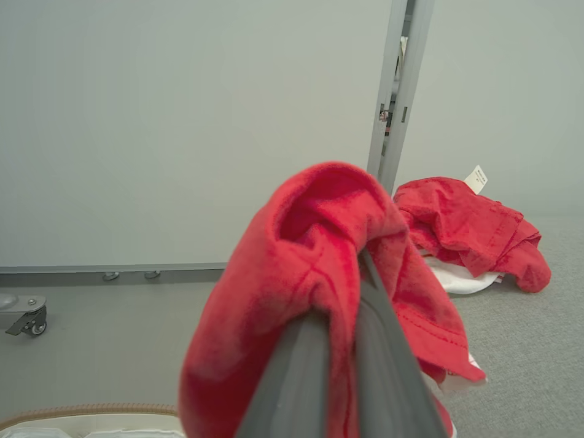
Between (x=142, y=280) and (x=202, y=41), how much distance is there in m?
0.631

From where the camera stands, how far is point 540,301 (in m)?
0.297

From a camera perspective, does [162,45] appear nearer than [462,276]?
No

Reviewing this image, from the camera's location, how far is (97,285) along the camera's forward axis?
85.5 centimetres

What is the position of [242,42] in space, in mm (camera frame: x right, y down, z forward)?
(-93, -339, 586)

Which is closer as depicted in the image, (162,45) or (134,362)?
(162,45)

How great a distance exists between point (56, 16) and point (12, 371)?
671 millimetres

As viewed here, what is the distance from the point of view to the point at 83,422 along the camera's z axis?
1.383 ft

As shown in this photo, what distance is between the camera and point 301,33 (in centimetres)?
58.3

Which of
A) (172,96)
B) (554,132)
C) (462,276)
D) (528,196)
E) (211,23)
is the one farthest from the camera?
(528,196)

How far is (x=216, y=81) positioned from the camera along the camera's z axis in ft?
2.024

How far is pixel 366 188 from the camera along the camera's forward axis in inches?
3.80

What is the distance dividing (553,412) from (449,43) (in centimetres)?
67.3

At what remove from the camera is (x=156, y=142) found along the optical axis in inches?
26.31

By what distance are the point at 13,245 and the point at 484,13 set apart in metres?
1.176

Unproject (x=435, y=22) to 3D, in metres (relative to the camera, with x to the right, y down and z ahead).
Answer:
(0.295, -0.409, 0.579)

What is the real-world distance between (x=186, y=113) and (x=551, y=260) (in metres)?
0.687

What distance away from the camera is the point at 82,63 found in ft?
1.932

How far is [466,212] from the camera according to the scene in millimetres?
334

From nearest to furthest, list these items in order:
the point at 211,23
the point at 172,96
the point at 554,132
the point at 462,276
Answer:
the point at 462,276 < the point at 211,23 < the point at 172,96 < the point at 554,132

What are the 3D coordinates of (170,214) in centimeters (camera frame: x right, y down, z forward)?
(-28.3, -1.1, 74.7)

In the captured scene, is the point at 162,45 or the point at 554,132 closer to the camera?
the point at 162,45

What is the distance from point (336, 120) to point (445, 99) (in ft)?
0.857
